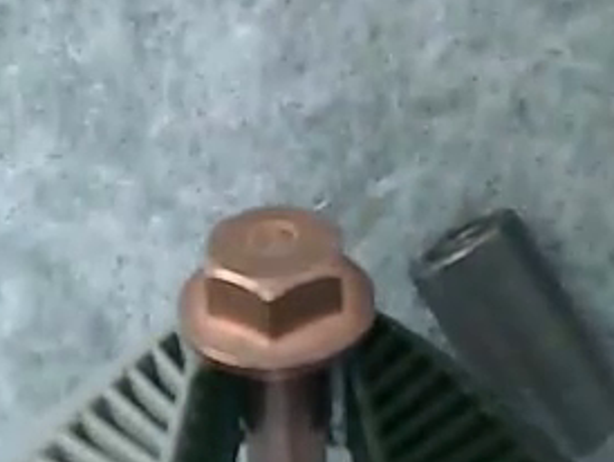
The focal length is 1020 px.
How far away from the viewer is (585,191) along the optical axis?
0.142 metres

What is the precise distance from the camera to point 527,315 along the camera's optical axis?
5.26 inches

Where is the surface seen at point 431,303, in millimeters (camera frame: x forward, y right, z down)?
(136, 17, 10)

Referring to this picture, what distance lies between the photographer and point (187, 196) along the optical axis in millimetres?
142

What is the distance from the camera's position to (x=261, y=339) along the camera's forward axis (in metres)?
0.105

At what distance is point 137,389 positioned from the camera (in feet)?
0.350

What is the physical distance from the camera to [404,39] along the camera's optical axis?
0.139 metres

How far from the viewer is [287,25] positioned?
139 millimetres

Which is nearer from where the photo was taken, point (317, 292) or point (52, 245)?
point (317, 292)

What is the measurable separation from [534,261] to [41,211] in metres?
0.068

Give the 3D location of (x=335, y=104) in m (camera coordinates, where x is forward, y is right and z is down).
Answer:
(0.140, 0.004, -0.018)

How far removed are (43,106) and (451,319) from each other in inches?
2.48

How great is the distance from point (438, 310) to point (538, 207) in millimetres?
22

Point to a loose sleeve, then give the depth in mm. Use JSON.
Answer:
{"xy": [523, 328], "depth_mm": 134}

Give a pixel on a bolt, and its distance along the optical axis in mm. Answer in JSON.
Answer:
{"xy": [287, 411], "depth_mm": 111}

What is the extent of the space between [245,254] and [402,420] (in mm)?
24

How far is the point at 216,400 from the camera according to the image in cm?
11.0
